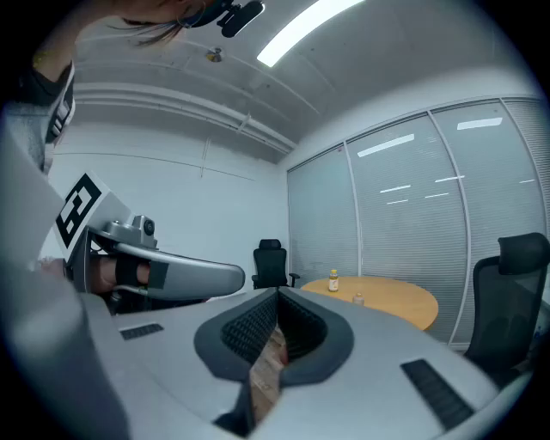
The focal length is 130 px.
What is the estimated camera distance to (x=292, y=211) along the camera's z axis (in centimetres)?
212.0

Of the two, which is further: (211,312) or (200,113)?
(200,113)

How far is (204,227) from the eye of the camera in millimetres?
1617

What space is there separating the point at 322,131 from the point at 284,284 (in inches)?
96.54

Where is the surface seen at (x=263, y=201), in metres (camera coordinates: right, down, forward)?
(-0.232, -0.384, 2.201)

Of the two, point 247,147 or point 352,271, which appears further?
point 247,147

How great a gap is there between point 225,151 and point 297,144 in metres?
1.242

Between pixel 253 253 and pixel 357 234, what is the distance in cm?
148.0

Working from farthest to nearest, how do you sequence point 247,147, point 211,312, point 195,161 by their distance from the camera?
point 247,147, point 195,161, point 211,312

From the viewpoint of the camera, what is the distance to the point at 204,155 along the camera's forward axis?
65.60 inches

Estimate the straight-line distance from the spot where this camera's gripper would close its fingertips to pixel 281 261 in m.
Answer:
1.985

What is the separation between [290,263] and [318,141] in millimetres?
1989

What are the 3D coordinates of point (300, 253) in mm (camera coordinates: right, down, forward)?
(357, 445, 1937)

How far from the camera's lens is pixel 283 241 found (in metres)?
2.220

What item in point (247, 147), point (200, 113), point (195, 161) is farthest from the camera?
point (247, 147)

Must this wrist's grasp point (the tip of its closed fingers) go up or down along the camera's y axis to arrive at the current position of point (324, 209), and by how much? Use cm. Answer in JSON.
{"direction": "up", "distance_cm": 24.8}

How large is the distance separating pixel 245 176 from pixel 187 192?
926 mm

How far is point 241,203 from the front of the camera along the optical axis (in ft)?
6.463

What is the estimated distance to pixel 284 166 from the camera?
7.632ft

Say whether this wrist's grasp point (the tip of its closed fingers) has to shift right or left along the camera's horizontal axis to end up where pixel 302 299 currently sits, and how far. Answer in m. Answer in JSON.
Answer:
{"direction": "right", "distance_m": 0.025}

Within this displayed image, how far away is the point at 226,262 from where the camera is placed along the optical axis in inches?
68.71

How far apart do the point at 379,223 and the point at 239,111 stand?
9.005ft

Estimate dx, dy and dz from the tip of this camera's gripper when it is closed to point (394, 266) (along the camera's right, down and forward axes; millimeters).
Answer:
(1154, 368, 879)

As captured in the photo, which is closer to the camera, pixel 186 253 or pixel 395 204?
pixel 395 204

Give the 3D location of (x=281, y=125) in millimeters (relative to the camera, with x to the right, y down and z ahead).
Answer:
(97, -2110, 2409)

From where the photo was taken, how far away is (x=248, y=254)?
1.955 m

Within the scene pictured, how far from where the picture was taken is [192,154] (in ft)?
5.120
